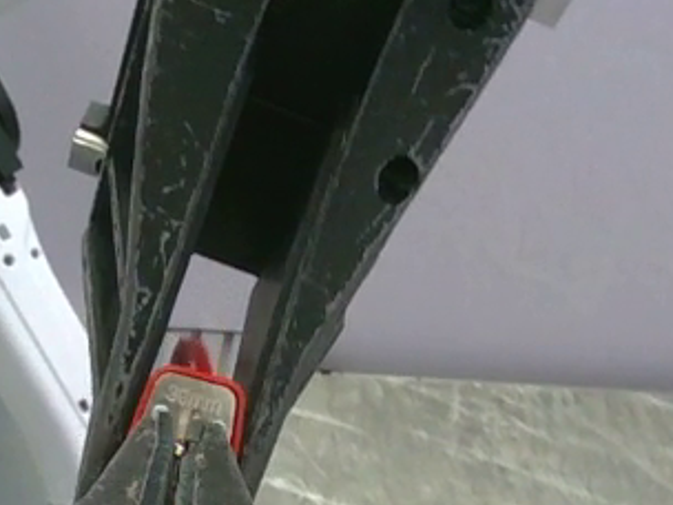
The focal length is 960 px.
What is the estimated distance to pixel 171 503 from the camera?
0.108 metres

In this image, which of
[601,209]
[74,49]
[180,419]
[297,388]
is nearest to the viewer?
[180,419]

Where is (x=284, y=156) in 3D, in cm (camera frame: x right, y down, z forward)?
(-1.1, -2.0, 20.2)

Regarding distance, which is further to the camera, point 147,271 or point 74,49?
point 74,49

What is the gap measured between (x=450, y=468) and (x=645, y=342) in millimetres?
217

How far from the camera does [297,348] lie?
7.10 inches

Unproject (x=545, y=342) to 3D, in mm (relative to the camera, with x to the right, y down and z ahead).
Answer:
(179, 80, 864)

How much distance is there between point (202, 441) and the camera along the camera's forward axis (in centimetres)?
13.1

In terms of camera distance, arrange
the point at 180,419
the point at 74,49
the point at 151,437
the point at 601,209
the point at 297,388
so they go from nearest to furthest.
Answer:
the point at 151,437, the point at 180,419, the point at 297,388, the point at 74,49, the point at 601,209

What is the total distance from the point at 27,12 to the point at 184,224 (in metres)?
0.573

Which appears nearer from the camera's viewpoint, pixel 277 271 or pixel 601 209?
pixel 277 271

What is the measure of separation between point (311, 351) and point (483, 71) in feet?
0.195

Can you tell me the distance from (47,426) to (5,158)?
0.489 ft

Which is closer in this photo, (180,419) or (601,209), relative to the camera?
(180,419)

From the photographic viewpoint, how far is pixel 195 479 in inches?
4.40

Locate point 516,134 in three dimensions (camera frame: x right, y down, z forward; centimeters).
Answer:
(13.0, -8.6, 73.9)

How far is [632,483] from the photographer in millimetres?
771

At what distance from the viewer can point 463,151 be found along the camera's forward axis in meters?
0.749

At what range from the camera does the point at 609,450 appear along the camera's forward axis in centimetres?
79.8

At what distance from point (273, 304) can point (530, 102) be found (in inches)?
22.56

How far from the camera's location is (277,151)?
20.1 centimetres

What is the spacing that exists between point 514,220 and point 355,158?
62.2 cm

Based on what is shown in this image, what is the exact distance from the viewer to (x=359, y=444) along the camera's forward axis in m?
0.787
